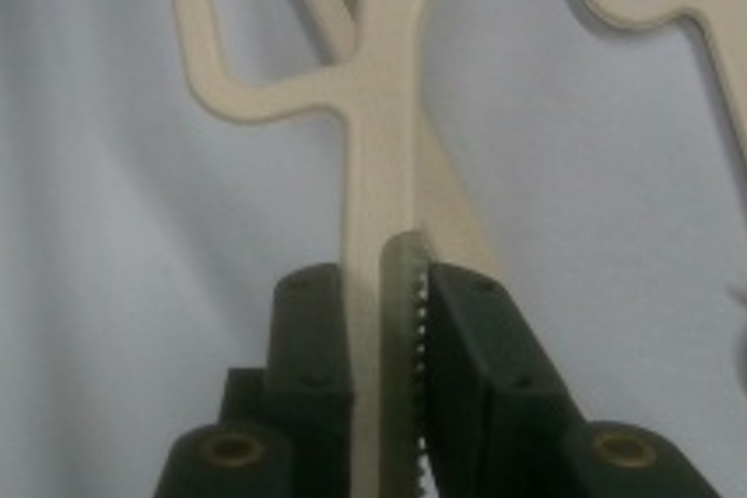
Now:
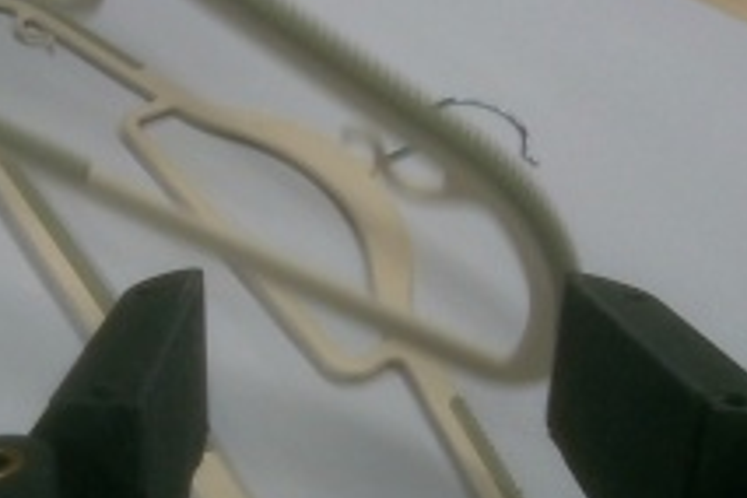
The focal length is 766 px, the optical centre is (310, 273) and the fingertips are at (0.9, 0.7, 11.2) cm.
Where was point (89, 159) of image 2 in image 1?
out of view
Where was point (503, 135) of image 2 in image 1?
out of view
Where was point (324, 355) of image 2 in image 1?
out of view
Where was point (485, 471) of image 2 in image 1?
out of view
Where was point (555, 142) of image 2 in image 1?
out of view
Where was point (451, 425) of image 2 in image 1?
out of view
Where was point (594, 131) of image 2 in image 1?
out of view
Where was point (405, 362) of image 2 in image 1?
[703, 18]
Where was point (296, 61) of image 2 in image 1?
out of view
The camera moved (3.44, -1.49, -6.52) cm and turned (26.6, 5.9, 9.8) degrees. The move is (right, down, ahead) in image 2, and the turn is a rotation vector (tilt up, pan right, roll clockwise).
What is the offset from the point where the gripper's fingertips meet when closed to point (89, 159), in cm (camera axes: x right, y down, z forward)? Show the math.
Same point in image 1: out of view, so can't triangulate
Depth ≈ 30.2 cm
Right of the camera = (x - centre x) · depth / focal length = (89 - 310) · 30.2 / 766 = -8.7 cm
Down from the camera = (y - centre y) · depth / focal length = (159 - 273) · 30.2 / 766 = -4.5 cm
Offset = (right, down, depth) - fingertips = (-8.7, -4.5, 30.2) - (0.9, 0.7, 11.2) = (-9.6, -5.2, 19.0) cm
If I closed now, would that point be between the fingertips? no
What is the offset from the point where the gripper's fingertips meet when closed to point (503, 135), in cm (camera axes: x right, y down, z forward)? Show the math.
Same point in image 1: out of view, so can't triangulate
Depth ≈ 33.6 cm
Right of the camera = (x - centre x) · depth / focal length = (503 - 310) · 33.6 / 766 = 8.5 cm
Down from the camera = (y - centre y) · depth / focal length = (135 - 273) · 33.6 / 766 = -6.1 cm
Offset = (right, down, depth) - fingertips = (8.5, -6.1, 33.6) - (0.9, 0.7, 11.2) = (7.6, -6.8, 22.4) cm
If I closed now, would that point be between the fingertips? no
